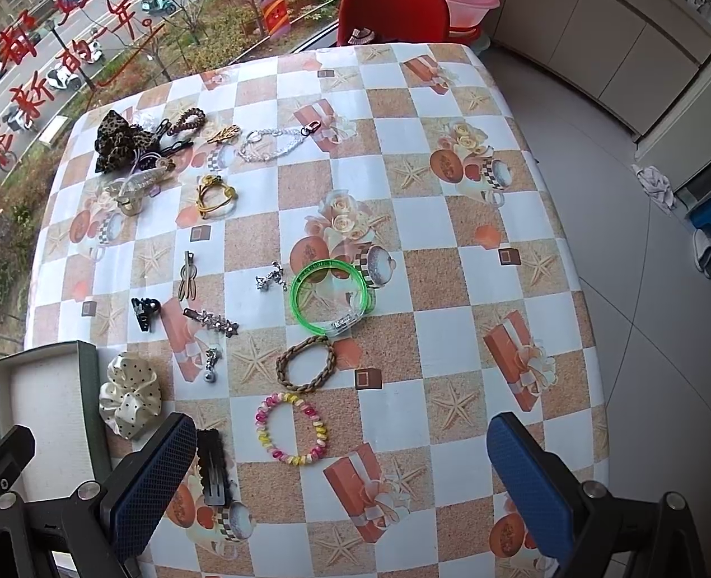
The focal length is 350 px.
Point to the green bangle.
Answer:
[328,299]

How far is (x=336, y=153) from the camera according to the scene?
0.406 m

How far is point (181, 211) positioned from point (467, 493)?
0.455m

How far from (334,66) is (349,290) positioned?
14.76 inches

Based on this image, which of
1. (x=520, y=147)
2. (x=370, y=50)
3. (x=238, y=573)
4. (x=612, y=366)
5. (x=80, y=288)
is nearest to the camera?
(x=238, y=573)

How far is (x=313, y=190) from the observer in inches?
15.30

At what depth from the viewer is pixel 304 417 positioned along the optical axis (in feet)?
1.023

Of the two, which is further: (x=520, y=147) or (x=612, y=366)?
(x=612, y=366)

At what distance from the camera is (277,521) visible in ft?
0.909

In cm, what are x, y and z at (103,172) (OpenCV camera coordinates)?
(-38.2, -19.0, 40.3)

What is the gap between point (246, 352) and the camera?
331 millimetres

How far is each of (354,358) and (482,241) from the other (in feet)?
0.637

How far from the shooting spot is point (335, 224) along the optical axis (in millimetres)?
374

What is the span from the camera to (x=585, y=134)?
120.3 centimetres

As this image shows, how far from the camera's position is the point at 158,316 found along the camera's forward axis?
34.0 centimetres

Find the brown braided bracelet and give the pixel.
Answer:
[306,363]

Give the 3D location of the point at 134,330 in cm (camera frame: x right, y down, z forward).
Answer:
(-25.3, 4.3, 33.4)

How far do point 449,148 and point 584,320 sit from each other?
269 millimetres

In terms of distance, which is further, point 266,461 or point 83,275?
point 83,275

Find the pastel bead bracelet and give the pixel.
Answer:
(292, 429)
